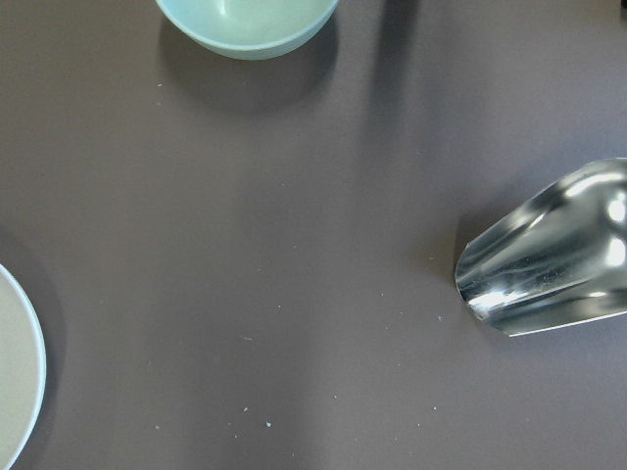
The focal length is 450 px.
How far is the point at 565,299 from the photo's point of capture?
310 millimetres

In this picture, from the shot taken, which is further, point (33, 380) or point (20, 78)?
point (20, 78)

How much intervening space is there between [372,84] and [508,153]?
0.369ft

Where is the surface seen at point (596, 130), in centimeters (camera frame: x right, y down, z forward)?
(20.7, -7.6, 33.3)

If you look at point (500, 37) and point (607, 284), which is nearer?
point (607, 284)

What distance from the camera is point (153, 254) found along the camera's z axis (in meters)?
0.335

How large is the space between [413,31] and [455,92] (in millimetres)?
56

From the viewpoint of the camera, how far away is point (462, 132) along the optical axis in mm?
335

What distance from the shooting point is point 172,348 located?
0.330 m

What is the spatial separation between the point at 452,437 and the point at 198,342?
0.193 meters

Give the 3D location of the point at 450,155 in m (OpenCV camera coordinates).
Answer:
(0.100, -0.058, 0.334)

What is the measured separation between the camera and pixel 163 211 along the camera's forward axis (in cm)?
33.7

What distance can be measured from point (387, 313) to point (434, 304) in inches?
1.36

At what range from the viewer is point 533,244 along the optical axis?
0.310m

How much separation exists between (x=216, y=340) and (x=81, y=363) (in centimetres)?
10.0

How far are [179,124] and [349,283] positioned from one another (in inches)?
6.84

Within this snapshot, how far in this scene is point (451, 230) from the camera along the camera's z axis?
330mm

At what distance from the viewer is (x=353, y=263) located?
0.330 meters

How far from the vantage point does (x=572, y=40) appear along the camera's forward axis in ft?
1.109

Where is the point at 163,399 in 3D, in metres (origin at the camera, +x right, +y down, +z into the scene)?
(-0.110, 0.120, 0.327)
